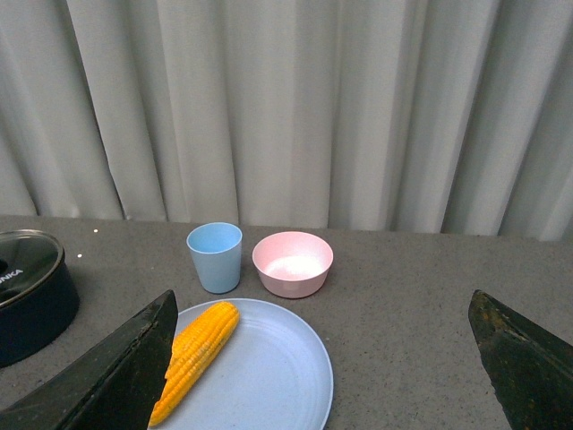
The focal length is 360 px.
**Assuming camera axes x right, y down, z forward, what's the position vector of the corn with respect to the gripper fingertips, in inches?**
-4.1, 4.4, 11.4

